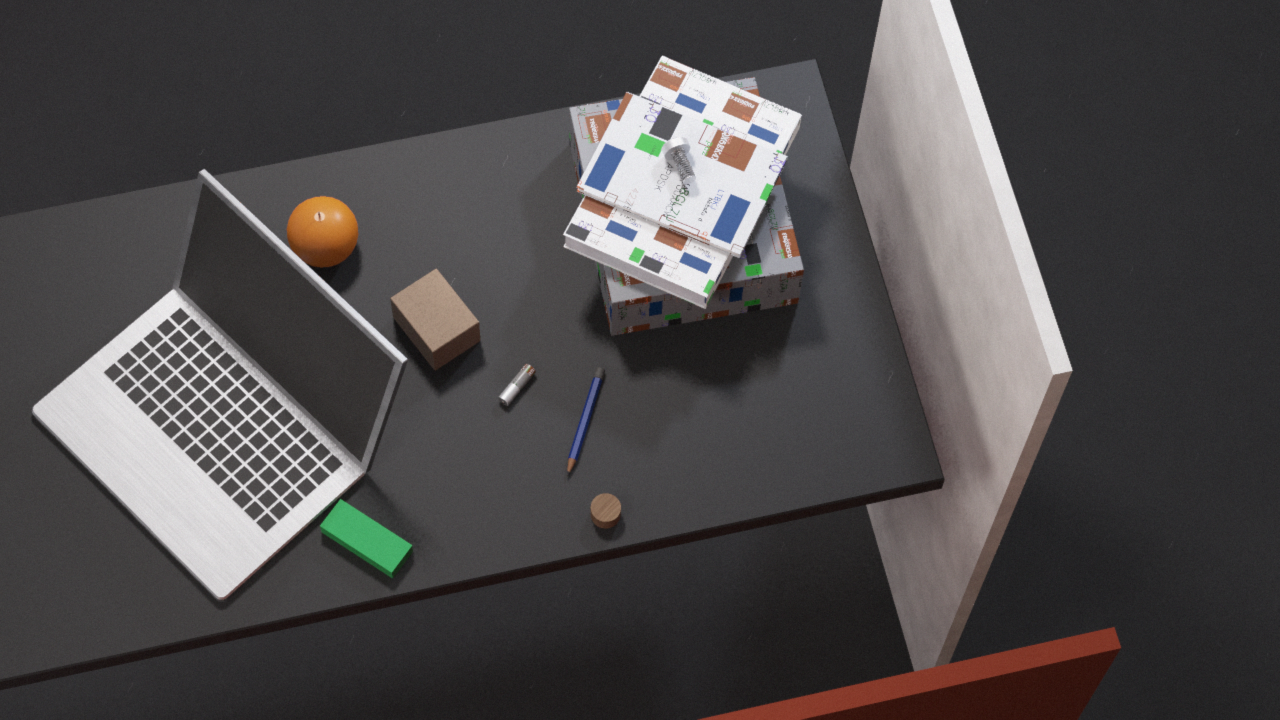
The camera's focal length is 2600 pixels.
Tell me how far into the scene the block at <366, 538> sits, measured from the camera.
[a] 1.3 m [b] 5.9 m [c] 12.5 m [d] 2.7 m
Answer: [d]
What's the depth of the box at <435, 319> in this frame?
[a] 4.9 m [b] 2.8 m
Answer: [b]
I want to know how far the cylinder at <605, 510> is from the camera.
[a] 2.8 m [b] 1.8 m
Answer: [a]
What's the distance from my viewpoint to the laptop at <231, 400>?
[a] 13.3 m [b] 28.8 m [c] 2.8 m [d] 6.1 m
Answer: [c]
